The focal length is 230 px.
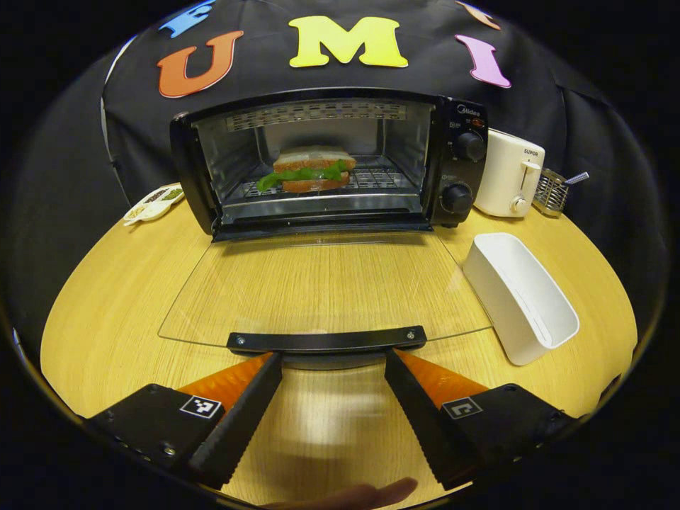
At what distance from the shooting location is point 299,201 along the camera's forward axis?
0.850 ft

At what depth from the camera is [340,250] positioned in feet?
0.852

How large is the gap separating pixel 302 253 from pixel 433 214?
0.534ft

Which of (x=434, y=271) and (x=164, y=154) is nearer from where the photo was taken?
(x=434, y=271)

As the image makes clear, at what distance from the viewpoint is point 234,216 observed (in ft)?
0.861

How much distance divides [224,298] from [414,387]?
196 millimetres

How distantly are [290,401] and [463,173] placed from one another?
0.291 metres

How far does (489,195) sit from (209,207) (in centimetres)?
39.3

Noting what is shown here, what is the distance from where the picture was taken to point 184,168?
0.192 meters

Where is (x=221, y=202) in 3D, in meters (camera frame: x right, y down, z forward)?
(-0.150, -0.076, 0.252)

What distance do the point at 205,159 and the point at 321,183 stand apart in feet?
0.472

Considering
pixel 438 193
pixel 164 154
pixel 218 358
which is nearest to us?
pixel 218 358

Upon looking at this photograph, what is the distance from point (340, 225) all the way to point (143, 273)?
0.297m

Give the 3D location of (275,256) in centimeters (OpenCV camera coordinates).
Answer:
(-7.5, 0.2, 25.6)

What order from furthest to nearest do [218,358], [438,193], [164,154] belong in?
[164,154], [438,193], [218,358]

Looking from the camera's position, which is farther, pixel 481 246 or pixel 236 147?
pixel 236 147

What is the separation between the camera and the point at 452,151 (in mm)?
189

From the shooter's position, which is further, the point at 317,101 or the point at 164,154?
the point at 164,154

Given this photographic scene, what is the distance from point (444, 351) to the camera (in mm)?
155

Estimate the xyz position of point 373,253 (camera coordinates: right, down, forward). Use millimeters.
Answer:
(38, -1, 253)

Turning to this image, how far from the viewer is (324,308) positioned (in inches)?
7.75

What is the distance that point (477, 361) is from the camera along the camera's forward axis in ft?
0.468

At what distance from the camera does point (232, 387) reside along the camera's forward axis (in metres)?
0.086
